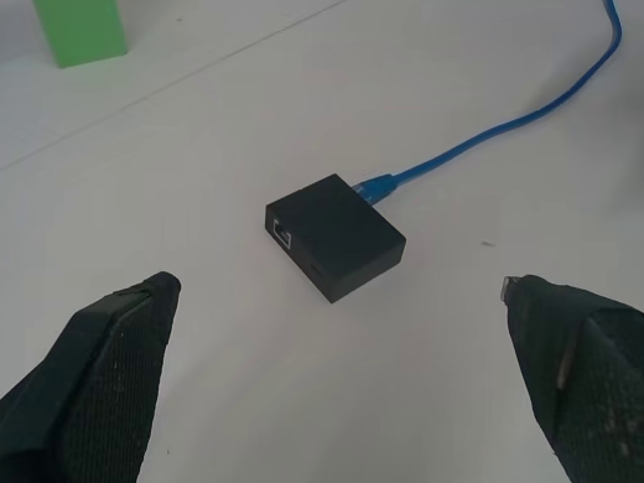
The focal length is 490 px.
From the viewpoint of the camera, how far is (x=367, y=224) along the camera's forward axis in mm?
223

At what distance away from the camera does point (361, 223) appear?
0.224 meters

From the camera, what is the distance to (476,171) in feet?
0.906

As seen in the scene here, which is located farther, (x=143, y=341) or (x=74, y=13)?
(x=74, y=13)

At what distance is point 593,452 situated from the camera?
0.072 metres

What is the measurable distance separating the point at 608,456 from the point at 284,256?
0.585 ft

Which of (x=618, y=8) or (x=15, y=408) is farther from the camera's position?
(x=618, y=8)

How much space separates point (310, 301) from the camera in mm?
222

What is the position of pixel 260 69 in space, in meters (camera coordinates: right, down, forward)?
(-0.041, -0.116, 0.329)

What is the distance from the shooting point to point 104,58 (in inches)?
12.79

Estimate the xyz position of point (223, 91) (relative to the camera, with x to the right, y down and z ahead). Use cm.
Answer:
(-6.3, -9.7, 31.3)

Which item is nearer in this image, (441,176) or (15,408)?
(15,408)

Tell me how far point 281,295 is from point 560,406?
6.06 inches

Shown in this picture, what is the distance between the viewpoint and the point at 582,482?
75mm

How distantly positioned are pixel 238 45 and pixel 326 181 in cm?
16.7

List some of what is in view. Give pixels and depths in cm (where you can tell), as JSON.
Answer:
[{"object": "cable", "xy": [500, 131]}, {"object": "box", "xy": [335, 235], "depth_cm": 21.8}]

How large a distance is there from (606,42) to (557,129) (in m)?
0.130

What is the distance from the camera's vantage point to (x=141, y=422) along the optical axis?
0.261 ft
